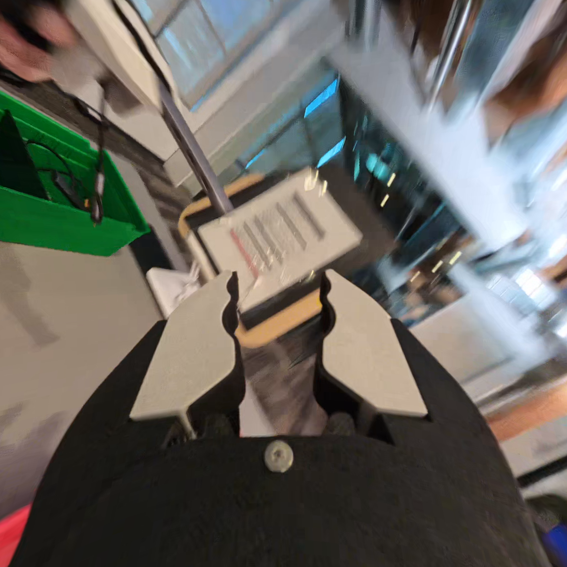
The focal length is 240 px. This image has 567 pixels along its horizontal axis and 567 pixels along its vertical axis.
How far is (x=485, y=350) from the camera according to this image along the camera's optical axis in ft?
11.158

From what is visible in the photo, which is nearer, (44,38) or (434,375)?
(434,375)

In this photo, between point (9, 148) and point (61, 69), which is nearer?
point (61, 69)

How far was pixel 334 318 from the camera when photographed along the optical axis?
0.094m

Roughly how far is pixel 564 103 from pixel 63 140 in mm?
2718

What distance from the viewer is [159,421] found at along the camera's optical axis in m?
0.060

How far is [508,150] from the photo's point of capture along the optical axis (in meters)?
2.098

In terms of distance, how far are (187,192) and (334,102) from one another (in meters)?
3.008

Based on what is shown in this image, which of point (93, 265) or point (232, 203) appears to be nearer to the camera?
point (93, 265)

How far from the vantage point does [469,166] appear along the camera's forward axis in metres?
2.426

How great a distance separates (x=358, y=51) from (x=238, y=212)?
346.5 centimetres

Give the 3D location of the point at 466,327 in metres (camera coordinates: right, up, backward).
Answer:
(2.594, -0.622, -3.477)

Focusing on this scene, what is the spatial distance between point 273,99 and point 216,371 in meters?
3.958

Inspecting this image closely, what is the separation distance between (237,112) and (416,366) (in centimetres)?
375.1

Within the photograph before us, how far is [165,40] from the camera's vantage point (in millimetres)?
2384

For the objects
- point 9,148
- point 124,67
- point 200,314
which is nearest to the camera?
point 200,314

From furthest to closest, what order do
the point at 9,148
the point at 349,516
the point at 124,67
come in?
the point at 9,148 → the point at 124,67 → the point at 349,516

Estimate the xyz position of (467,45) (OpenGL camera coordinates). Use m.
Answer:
(1.350, 1.747, -1.818)

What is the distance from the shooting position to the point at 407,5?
268.6cm

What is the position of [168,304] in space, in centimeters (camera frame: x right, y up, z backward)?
(-25.8, -4.8, -54.1)

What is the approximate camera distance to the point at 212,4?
2.360 m

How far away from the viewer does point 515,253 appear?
2.437m

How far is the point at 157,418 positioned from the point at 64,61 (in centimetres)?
22.3
